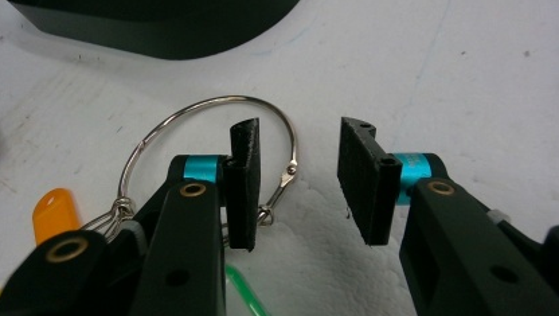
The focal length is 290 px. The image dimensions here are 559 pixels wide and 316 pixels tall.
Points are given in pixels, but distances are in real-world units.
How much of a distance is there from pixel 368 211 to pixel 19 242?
17.4 centimetres

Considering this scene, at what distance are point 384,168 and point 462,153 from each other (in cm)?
6.5

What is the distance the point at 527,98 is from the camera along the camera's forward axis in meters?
0.123

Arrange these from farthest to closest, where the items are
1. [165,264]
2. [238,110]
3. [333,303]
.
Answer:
[238,110] → [333,303] → [165,264]

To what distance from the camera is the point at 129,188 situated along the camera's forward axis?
0.487 feet

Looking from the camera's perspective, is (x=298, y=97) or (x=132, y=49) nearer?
(x=298, y=97)

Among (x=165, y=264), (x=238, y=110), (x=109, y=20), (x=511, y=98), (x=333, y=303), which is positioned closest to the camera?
(x=165, y=264)

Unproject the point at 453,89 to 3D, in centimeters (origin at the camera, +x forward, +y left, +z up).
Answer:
(13.4, -8.0, 3.1)

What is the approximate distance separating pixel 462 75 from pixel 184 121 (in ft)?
0.467

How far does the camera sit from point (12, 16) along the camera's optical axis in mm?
295

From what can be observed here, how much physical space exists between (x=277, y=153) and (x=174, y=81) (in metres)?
0.092

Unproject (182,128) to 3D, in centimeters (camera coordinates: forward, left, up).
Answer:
(16.1, 5.4, 1.6)

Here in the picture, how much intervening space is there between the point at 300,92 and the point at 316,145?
35 mm

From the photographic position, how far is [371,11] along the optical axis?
17.4cm

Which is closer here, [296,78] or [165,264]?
[165,264]

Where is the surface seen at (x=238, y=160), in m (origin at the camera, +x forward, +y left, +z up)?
(0.081, 0.011, -0.001)

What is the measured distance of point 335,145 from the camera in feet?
0.437

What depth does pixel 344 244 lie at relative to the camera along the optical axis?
111 mm

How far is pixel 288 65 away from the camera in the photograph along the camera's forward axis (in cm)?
16.6

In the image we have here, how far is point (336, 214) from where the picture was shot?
0.117 metres

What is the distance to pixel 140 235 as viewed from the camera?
0.069m

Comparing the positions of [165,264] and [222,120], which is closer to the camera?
[165,264]

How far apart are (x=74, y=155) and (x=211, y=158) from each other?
0.129m
